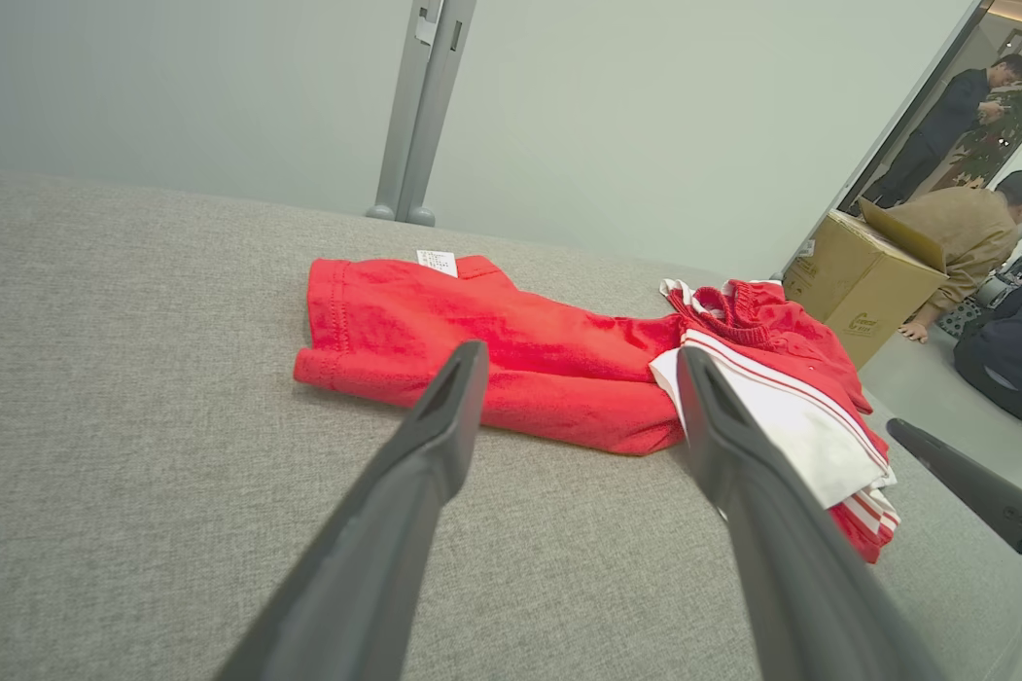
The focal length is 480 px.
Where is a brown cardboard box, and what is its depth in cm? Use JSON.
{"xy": [866, 278], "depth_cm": 116.7}
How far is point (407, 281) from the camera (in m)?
0.297
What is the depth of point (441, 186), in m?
0.752
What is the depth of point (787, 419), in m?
0.337
